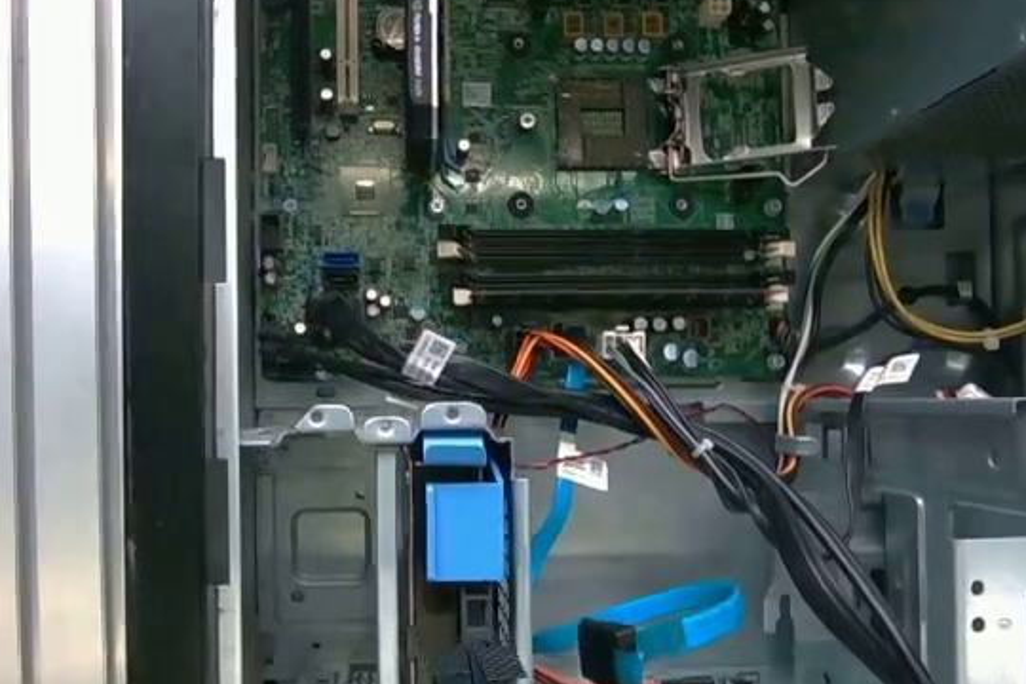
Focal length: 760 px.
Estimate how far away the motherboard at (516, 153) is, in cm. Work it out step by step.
Actual size: about 22.0 cm
Opposite edges: (258, 151), (752, 155)
Size in pixels = sqrt((752 - 258)^2 + (155 - 151)^2) = 494 px
Depth = focal length * actual size / size in pixels = 760 * 22.0 / 494 = 33.8 cm
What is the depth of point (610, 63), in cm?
34.8
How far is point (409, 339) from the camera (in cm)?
34.1
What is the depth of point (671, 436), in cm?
28.9
